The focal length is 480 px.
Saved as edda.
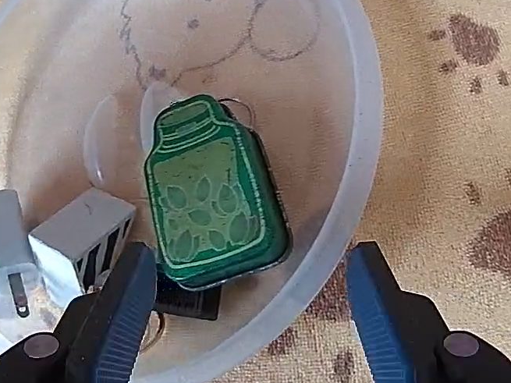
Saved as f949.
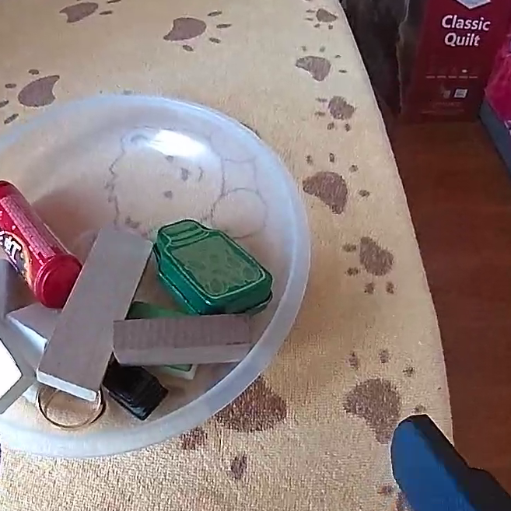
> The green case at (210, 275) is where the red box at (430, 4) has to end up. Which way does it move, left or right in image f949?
left
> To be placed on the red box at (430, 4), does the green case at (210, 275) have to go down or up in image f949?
up
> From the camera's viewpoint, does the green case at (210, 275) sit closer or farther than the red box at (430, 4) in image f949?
closer
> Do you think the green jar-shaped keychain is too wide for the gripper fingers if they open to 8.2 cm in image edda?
no
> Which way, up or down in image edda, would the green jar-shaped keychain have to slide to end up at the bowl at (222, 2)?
up
